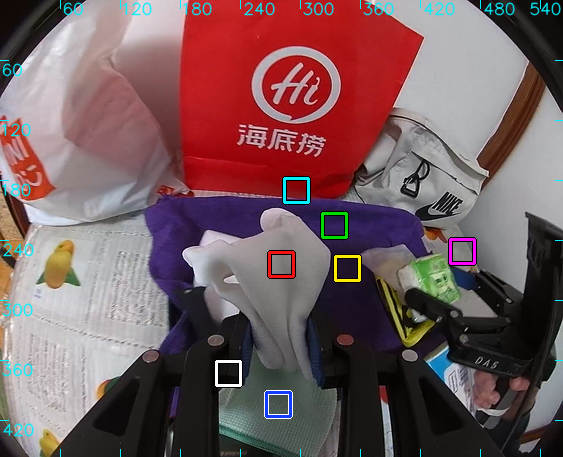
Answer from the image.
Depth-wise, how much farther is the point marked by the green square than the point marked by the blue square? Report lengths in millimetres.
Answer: ~175 millimeters.
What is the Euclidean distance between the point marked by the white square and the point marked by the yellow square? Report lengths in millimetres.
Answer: ~214 millimeters.
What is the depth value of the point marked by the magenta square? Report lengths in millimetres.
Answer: ~375 millimeters.
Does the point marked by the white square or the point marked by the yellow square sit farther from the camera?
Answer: The point marked by the yellow square.
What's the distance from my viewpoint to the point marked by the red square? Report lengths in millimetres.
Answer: ~100 millimeters.
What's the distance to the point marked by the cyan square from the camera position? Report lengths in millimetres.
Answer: ~279 millimeters.
